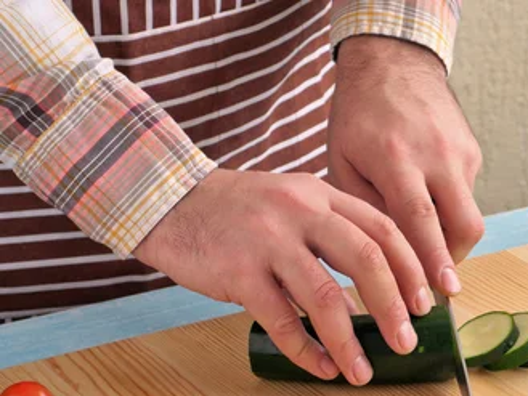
[request] check: width of the cucumber @ column 374, row 348 < 10 cm? Write 1 for yes and 0 for no.
[reply] 1
[request] What does the cucumber @ column 374, row 348 measure lengthwise (cm)? No need to be exact.
[reply] About 13 cm.
[request] What's the camera depth reading for the kitchen knife @ column 458, row 356 (cm)? No need to be exact.
[reply] 129 cm or so.
